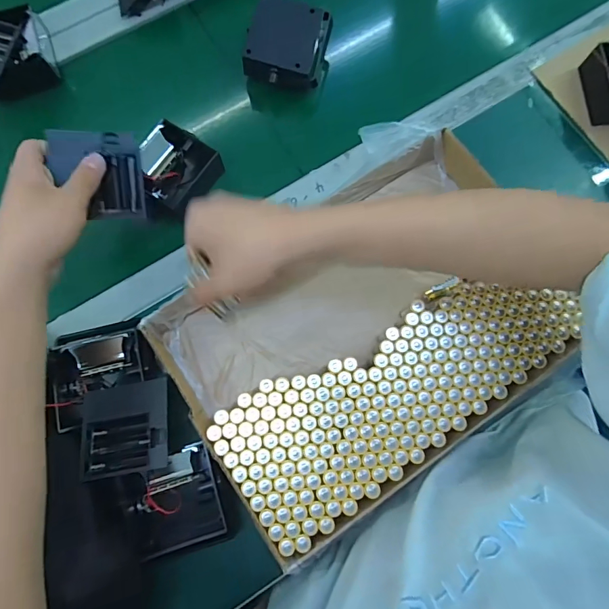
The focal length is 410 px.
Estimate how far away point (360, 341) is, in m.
0.39
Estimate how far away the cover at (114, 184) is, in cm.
39.7
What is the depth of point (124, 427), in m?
0.36
